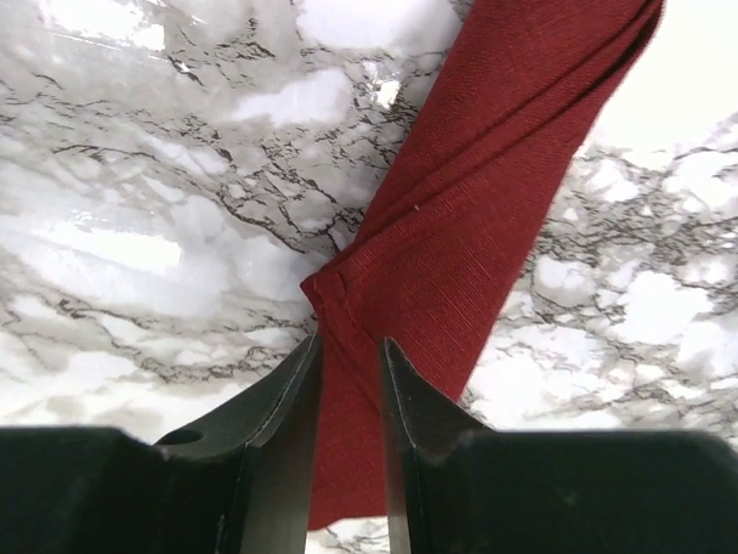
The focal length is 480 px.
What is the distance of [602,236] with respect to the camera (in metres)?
0.220

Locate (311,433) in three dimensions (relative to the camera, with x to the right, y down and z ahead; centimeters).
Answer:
(-1.6, 4.3, 13.0)

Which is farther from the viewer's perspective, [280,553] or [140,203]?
[140,203]

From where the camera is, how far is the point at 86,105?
5.83 inches

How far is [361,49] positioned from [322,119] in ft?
0.087

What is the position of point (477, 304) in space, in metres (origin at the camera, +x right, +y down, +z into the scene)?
(0.043, 0.011, 0.187)

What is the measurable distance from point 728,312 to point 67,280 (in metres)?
0.326

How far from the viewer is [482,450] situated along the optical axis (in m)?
0.036

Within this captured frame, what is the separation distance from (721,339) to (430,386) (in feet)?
0.849

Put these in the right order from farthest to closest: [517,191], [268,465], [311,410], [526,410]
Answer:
[526,410]
[517,191]
[311,410]
[268,465]

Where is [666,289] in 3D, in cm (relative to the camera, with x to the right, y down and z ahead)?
(15.5, 0.7, 24.5)

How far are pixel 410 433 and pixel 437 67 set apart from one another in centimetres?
13.9

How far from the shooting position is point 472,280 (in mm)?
183

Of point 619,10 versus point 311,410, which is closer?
point 311,410

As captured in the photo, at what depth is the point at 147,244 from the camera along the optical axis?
0.556ft

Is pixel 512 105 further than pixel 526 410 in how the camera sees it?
No

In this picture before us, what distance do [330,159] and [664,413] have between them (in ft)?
0.852

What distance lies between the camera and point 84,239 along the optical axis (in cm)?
16.3

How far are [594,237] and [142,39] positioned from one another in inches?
7.71

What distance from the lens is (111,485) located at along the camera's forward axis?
0.123 feet

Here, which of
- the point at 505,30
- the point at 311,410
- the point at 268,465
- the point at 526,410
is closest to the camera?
the point at 268,465

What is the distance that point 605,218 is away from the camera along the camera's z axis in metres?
0.216

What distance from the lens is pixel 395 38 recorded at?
0.163 m
